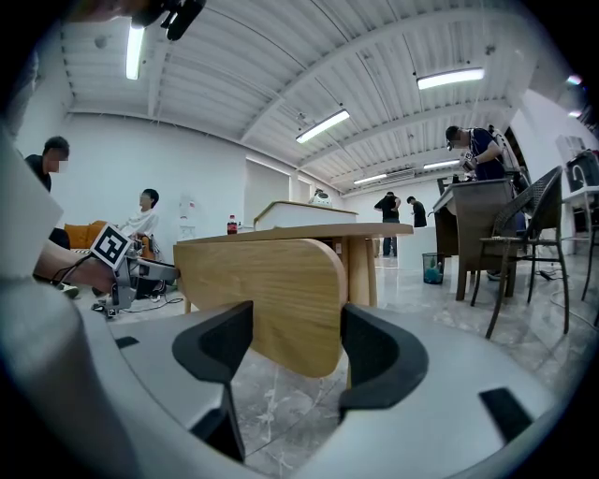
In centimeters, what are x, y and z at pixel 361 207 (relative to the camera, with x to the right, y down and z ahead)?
(268.9, -119.5, 552.0)

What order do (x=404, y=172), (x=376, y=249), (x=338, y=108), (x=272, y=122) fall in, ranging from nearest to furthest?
(x=338, y=108) < (x=272, y=122) < (x=376, y=249) < (x=404, y=172)

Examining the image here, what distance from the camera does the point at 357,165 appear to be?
406.9 centimetres

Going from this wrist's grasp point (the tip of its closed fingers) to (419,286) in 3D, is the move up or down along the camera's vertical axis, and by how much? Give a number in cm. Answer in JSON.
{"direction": "down", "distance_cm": 39.8}

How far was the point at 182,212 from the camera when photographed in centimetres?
184.5

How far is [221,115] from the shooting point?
206.8 centimetres

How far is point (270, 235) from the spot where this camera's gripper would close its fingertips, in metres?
0.118

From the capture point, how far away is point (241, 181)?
290.9cm

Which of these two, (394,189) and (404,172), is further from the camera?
(394,189)

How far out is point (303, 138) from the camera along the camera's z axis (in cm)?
257.1

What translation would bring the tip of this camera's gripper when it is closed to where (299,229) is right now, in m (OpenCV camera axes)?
(0.009, -0.061, 0.077)

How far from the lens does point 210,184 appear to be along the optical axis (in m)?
2.384

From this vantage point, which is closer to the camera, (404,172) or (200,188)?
(200,188)

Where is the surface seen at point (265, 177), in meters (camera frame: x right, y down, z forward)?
(-0.837, -1.545, 3.515)

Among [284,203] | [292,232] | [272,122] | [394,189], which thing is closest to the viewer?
[292,232]

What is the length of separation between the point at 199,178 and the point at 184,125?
1.138 metres

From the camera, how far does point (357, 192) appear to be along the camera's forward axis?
5506 millimetres

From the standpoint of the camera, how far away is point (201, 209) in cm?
224.8

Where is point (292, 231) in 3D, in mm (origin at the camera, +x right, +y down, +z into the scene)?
(-6, -6, 187)

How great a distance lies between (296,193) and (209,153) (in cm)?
257.8

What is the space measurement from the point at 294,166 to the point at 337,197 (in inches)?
104.06

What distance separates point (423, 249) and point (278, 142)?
368.7cm

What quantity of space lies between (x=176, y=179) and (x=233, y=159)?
1302mm

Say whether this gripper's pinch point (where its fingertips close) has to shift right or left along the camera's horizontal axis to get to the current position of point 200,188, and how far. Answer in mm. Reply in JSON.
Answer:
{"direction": "left", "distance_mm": 1771}

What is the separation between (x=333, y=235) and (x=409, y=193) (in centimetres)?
593.8

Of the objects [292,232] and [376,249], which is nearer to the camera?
[292,232]

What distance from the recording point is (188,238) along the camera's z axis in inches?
72.44
